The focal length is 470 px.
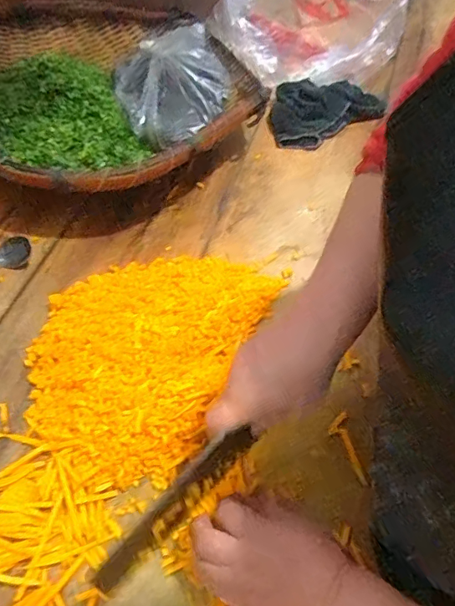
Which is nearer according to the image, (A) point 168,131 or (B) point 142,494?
(B) point 142,494

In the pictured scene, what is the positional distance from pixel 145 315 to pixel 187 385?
9.6cm

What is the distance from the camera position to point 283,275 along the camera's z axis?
61.6cm

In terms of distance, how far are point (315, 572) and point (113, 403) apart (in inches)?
9.02

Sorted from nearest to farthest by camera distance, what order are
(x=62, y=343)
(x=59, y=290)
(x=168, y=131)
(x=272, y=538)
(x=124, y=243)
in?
(x=272, y=538) < (x=62, y=343) < (x=59, y=290) < (x=124, y=243) < (x=168, y=131)

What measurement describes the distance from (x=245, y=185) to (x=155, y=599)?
0.563m

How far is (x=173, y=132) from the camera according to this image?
734 millimetres

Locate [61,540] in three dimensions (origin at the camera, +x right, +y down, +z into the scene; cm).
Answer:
(-14.8, 21.2, 41.0)

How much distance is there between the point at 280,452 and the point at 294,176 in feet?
1.489

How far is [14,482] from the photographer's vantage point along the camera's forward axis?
436mm

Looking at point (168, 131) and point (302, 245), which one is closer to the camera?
point (302, 245)

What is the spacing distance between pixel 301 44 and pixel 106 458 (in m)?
0.908

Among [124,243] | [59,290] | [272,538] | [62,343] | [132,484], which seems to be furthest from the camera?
[124,243]

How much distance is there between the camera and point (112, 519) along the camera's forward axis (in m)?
0.427

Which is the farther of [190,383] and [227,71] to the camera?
[227,71]

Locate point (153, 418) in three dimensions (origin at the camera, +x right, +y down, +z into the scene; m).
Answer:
(-0.072, 0.112, 0.453)

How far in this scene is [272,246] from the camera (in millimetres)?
652

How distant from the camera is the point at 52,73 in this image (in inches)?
31.14

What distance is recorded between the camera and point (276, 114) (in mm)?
827

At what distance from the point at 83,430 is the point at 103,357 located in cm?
7.7

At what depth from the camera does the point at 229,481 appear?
450 millimetres

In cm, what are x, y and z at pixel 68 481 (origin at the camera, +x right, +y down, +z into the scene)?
(-15.2, 17.0, 43.8)

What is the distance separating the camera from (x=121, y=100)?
2.588 ft
